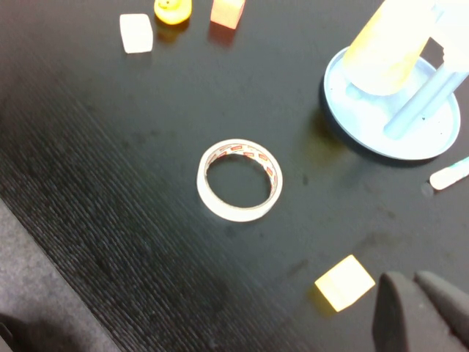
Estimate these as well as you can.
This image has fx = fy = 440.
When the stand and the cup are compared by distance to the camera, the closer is the cup.
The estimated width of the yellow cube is 48 millimeters.
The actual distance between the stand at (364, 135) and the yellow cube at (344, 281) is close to 218 millimeters.
